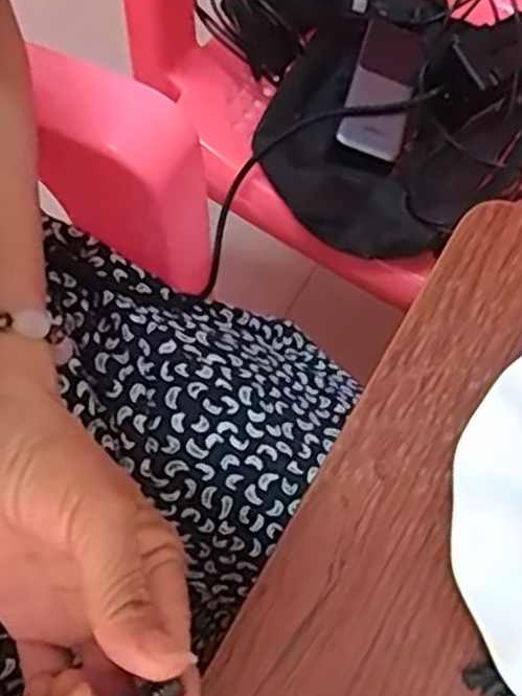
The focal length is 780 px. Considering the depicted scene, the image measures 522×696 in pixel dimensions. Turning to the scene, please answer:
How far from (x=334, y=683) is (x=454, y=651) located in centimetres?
5.3

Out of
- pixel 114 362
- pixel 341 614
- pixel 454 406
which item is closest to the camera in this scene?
pixel 341 614

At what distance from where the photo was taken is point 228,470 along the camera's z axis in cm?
45.7

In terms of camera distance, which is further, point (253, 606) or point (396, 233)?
point (396, 233)

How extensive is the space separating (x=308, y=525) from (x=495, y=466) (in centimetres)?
8.5

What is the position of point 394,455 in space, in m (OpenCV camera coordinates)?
(0.061, 0.049, 0.349)

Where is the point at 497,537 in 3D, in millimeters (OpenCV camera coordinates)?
(100, 80, 324)

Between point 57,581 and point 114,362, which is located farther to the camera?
point 114,362

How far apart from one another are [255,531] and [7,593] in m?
0.186

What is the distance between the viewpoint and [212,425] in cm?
46.3

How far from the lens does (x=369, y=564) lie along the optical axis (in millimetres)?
333

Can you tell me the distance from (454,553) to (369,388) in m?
0.083

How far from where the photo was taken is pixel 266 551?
0.459 m

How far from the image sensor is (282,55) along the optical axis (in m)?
0.644

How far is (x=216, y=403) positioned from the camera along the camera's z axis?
18.41 inches

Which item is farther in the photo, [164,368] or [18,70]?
[164,368]

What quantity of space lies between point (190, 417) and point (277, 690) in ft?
0.603

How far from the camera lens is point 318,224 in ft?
1.991

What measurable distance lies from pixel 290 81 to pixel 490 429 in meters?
0.447

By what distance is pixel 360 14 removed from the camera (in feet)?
2.167

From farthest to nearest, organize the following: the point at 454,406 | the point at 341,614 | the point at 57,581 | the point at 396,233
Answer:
the point at 396,233, the point at 454,406, the point at 341,614, the point at 57,581

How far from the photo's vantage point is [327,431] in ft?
1.641

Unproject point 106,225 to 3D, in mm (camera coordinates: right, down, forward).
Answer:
(-97, -77, 499)
